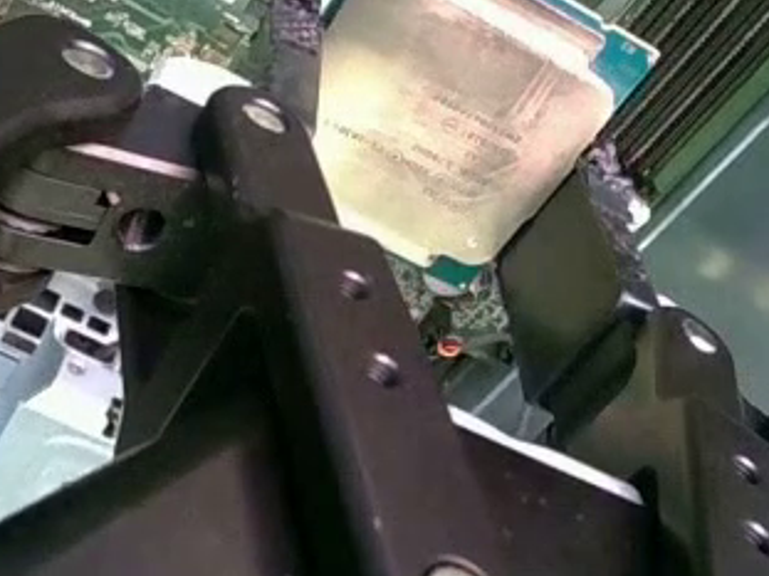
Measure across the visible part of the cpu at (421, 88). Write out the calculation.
True span ≈ 4.2 cm
Edges: (324, 32), (565, 173)
Apparent span = √((565 - 324)² + (173 - 32)²) = 279 px
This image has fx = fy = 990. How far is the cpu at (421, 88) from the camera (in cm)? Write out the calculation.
Distance = focal length · true span / apparent span = 990 · 4.2 / 279 = 14.9 cm
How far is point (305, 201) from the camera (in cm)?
9.9
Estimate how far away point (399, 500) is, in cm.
6.6
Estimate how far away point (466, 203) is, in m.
0.153
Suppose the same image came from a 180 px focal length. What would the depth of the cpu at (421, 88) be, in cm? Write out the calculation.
Distance = focal length · true span / apparent span = 180 · 4.2 / 279 = 2.7 cm
